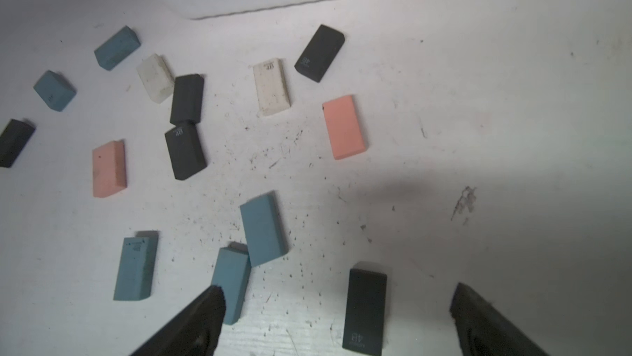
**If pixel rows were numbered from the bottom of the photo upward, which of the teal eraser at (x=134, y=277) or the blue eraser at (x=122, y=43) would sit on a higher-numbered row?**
The blue eraser.

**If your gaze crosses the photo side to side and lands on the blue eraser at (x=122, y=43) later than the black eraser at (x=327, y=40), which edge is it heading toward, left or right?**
Left.

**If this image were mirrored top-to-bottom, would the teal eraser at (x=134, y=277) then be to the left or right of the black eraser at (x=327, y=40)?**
Left.

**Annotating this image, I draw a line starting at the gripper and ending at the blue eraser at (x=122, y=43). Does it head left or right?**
Left.

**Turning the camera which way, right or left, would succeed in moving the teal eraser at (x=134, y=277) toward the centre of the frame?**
Left.

